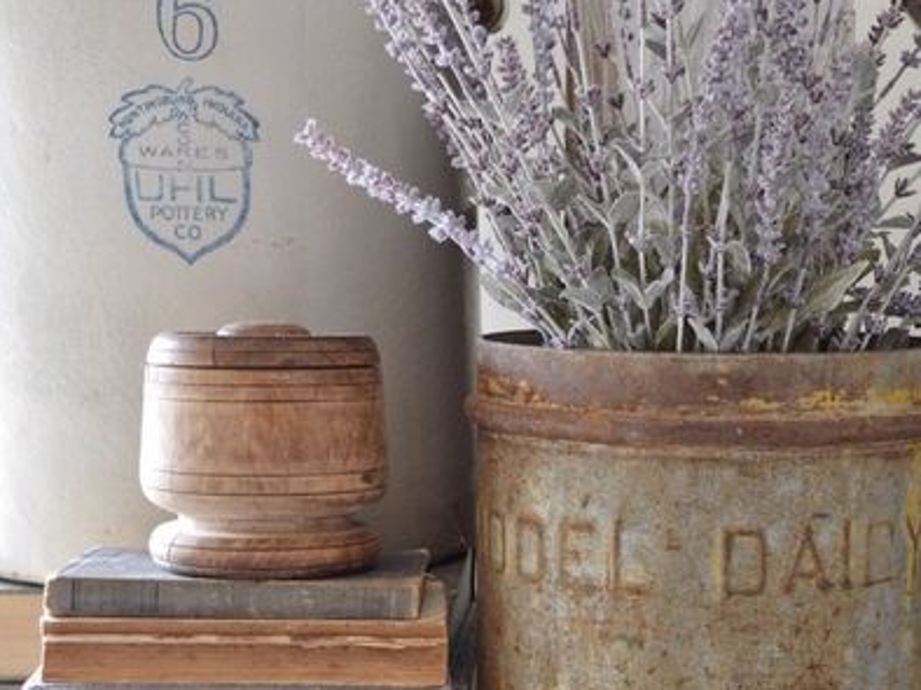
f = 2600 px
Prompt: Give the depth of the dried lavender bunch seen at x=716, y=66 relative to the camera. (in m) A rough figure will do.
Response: That's 1.04 metres.

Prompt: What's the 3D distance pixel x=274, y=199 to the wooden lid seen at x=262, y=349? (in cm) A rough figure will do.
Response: ~17 centimetres

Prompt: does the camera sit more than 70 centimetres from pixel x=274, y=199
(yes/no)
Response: yes

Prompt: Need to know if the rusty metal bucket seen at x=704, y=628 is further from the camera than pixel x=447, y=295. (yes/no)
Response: no

